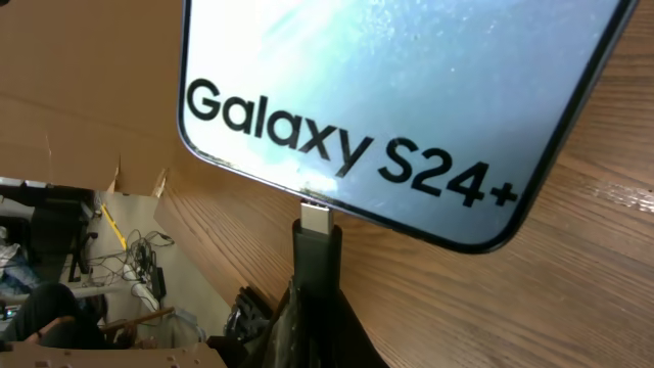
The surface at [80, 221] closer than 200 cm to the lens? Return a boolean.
False
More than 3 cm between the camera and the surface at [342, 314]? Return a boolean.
True
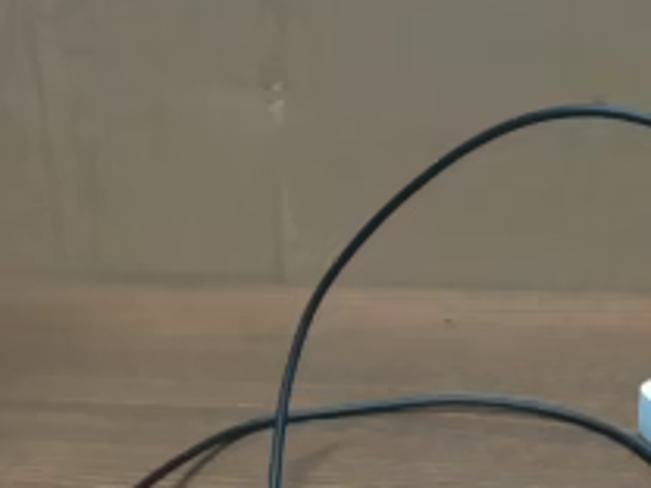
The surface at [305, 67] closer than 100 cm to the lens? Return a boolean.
True
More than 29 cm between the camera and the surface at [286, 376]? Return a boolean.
True
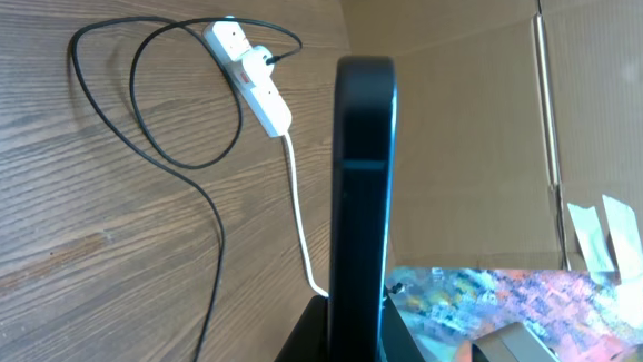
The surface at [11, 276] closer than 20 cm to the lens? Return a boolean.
False
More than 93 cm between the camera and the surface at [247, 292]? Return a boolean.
False
